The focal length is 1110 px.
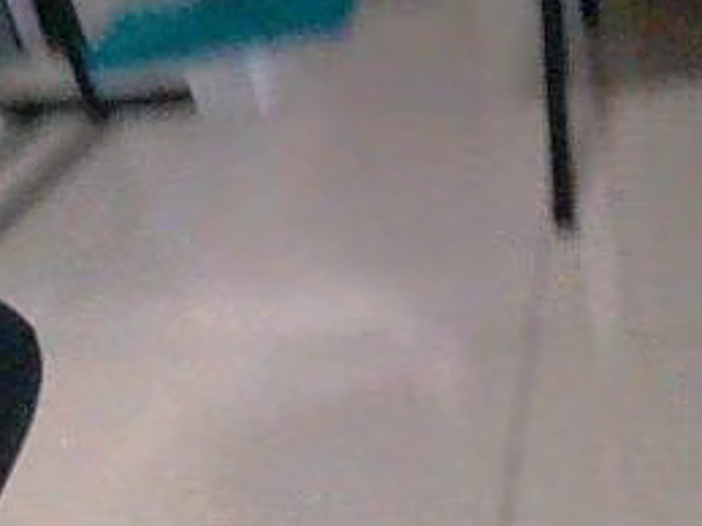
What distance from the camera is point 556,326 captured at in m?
0.99

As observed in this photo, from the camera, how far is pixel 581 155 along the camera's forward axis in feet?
4.07

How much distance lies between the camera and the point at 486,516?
32.93 inches

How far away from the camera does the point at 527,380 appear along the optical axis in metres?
0.94

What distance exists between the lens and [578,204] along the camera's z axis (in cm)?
115.3

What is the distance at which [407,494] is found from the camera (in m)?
0.87

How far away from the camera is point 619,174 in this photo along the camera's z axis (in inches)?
46.85

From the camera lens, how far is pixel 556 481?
850mm
